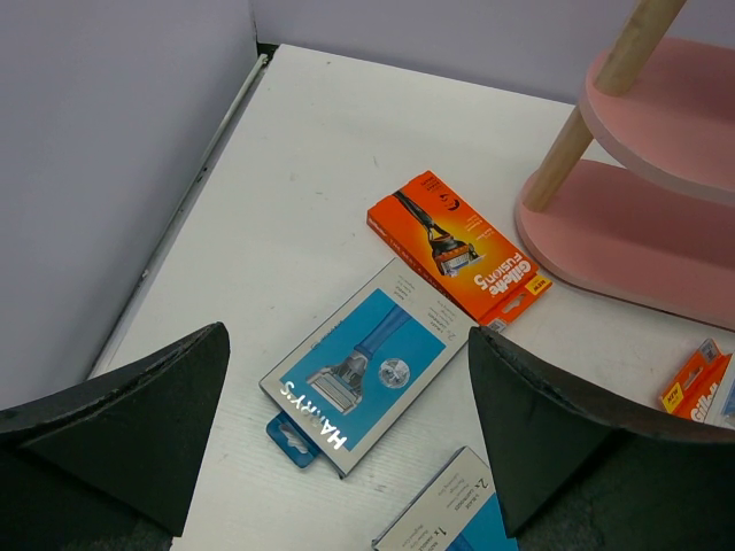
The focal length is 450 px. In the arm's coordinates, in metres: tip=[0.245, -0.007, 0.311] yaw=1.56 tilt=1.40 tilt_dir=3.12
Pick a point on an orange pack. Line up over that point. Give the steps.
Orange pack: at (425, 220)
Going straight down, the gripper lands at: (344, 453)
Offset right in the picture ≈ 0.082 m
Offset up in the picture ≈ 0.250 m
Picture right, in the arm's axes = (cos(yaw), sin(yaw)) = (cos(1.56), sin(1.56)) = (0.011, 1.000)
Picture up, in the arm's axes = (-sin(yaw), cos(yaw)) = (-1.000, 0.011)
Move = offset right × picture right + offset up × picture up = 0.082 × (0.011, 1.000) + 0.250 × (-1.000, 0.011) = (-0.249, 0.085) m
New position = tip + move = (0.245, -0.007) + (-0.249, 0.085) = (-0.004, 0.078) m
Length of the move = √((-0.249)² + 0.085²) = 0.263 m
Lined up to begin with (within 0.02 m)? 0.263 ≥ 0.02, so no
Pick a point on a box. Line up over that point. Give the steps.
Box: at (348, 381)
Going straight down, the gripper lands at: (344, 453)
Offset right in the picture ≈ 0.001 m
Offset up in the picture ≈ 0.062 m
Picture right, in the arm's axes = (cos(yaw), sin(yaw)) = (cos(1.56), sin(1.56)) = (0.011, 1.000)
Picture up, in the arm's axes = (-sin(yaw), cos(yaw)) = (-1.000, 0.011)
Move = offset right × picture right + offset up × picture up = 0.001 × (0.011, 1.000) + 0.062 × (-1.000, 0.011) = (-0.062, 0.002) m
New position = tip + move = (0.245, -0.007) + (-0.062, 0.002) = (0.183, -0.005) m
Length of the move = √((-0.062)² + 0.002²) = 0.062 m
Lined up to begin with (within 0.02 m)? 0.062 ≥ 0.02, so no
